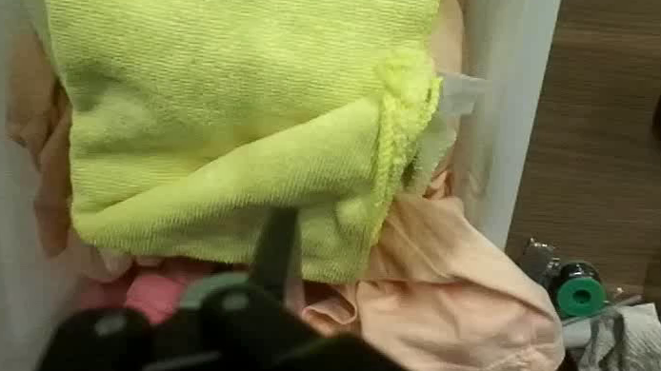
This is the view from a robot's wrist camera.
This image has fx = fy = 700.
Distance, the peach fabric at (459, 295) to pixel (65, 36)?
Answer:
roughly 0.207 m
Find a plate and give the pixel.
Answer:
There isn't a plate in this view.
